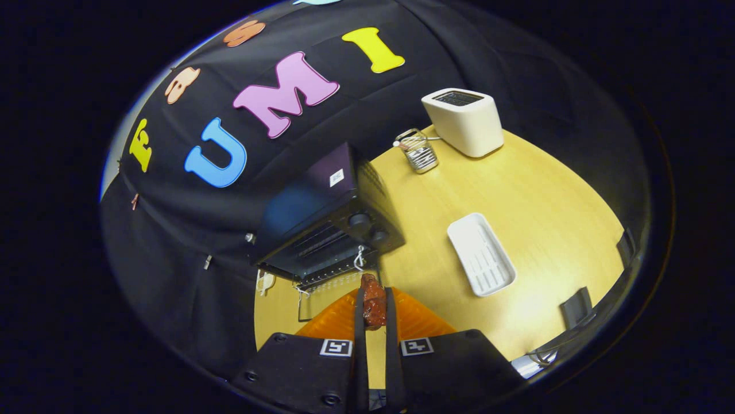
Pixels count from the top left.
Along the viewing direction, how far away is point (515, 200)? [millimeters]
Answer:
294 millimeters
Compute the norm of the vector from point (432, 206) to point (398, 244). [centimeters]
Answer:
13.0 centimeters
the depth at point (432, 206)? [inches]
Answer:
16.3 inches
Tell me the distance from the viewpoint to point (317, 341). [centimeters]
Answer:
6.1 centimeters
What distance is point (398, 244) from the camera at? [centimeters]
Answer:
37.6 centimeters
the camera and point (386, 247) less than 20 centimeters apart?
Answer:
no
